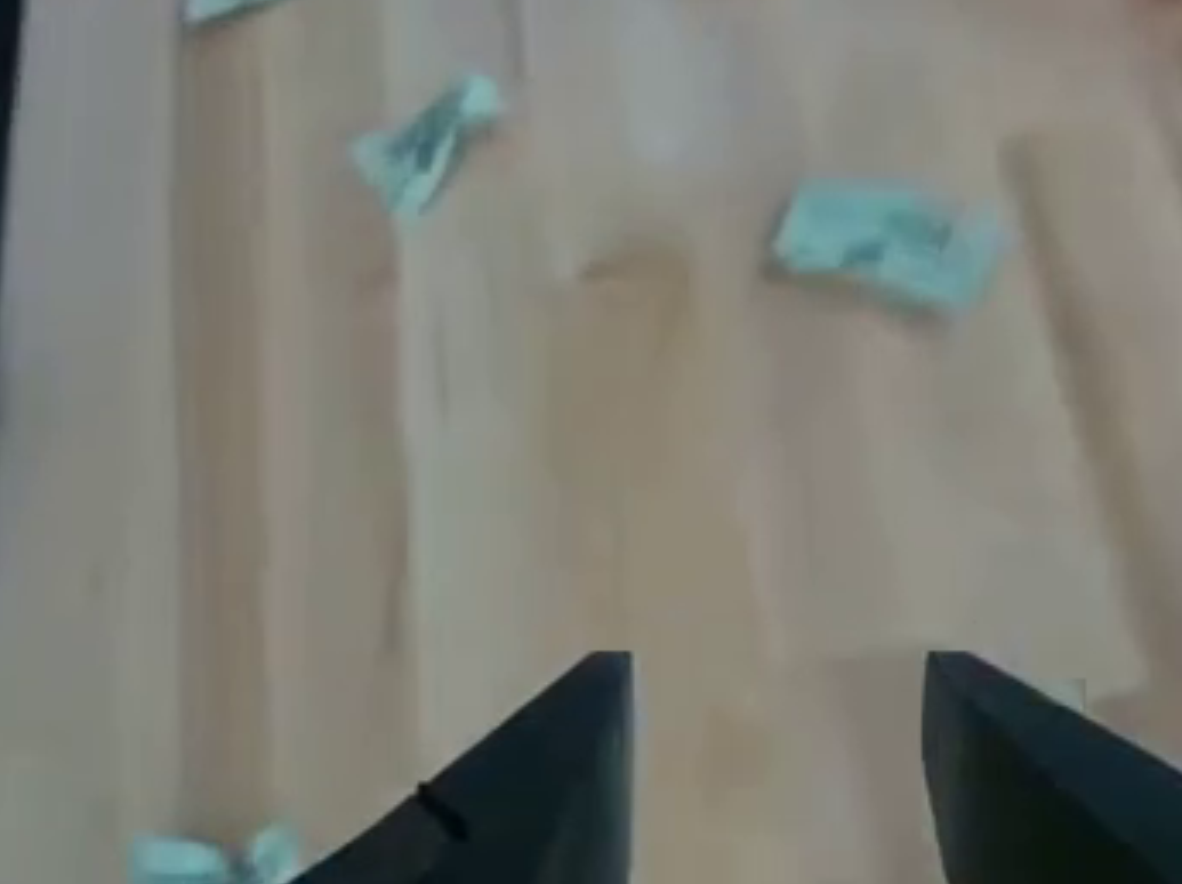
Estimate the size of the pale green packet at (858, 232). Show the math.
Physical size ≈ 6.0 cm
Edge pixels: (785, 212), (996, 270)
Apparent size = √((996 - 785)² + (270 - 212)²) = 219 px
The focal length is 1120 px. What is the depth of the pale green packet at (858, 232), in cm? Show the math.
Depth = focal length · physical size / apparent size = 1120 · 6.0 / 219 = 30.7 cm
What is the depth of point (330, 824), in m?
0.284
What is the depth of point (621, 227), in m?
0.325
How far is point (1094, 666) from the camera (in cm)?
26.1
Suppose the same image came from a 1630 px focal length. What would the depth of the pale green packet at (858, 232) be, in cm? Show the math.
Depth = focal length · physical size / apparent size = 1630 · 6.0 / 219 = 44.7 cm
